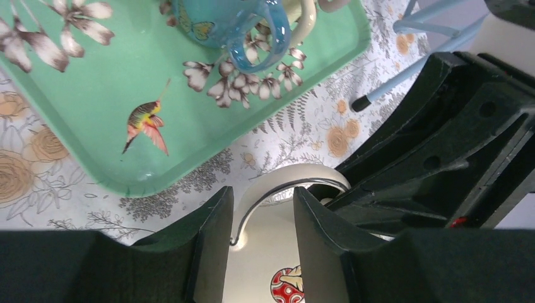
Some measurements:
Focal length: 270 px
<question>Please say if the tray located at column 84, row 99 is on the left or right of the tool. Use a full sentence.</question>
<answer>Compared with the jaws, the tray located at column 84, row 99 is off to the left.</answer>
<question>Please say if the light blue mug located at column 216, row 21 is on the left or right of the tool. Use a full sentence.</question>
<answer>Compared with the jaws, the light blue mug located at column 216, row 21 is off to the left.</answer>
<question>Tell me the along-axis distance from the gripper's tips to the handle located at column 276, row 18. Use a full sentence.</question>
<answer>Projected onto the approach axis, the distance from the fingertips to the handle located at column 276, row 18 comes to 14.4 cm.</answer>
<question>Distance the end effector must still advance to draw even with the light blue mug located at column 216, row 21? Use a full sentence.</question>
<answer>Along the gripper's pointing direction, the light blue mug located at column 216, row 21 lies ahead of the fingertips by 16.9 cm.</answer>
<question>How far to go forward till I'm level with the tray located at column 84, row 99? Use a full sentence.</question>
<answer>Along where the gripper points, the separation between its tips and the tray located at column 84, row 99 is 10.1 cm.</answer>
